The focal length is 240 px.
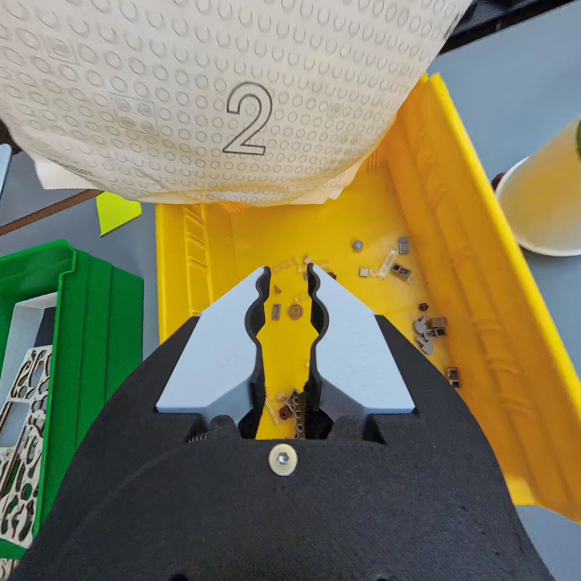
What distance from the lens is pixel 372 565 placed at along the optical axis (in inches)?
1.50

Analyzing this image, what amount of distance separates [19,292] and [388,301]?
463mm

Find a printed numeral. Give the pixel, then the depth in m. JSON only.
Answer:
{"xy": [267, 111], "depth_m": 0.142}

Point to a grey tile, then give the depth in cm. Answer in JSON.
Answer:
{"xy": [276, 311], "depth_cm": 25.0}

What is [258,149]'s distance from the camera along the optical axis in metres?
0.161

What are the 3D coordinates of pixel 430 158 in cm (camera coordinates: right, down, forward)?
(9.8, -9.3, 17.2)

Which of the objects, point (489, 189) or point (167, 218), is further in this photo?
point (167, 218)

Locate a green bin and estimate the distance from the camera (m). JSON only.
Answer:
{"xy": [94, 314], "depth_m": 0.248}

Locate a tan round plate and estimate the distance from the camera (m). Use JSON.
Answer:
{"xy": [294, 311], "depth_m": 0.246}

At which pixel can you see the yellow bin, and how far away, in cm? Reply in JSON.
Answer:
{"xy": [456, 251], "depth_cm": 16.5}

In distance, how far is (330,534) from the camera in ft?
0.135

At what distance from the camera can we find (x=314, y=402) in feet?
0.252

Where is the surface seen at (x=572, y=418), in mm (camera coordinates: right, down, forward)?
(123, 56, 106)

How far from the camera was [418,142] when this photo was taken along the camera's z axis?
183mm

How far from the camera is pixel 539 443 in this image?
0.127m

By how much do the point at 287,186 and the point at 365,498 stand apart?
19.8cm

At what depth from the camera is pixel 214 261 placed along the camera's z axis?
0.238 m

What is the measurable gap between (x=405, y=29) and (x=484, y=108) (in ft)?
0.575

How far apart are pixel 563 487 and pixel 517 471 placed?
31 millimetres

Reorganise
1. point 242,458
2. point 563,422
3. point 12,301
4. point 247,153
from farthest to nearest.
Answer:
point 12,301, point 247,153, point 563,422, point 242,458

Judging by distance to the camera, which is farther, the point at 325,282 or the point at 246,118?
the point at 246,118

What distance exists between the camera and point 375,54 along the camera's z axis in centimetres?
13.5
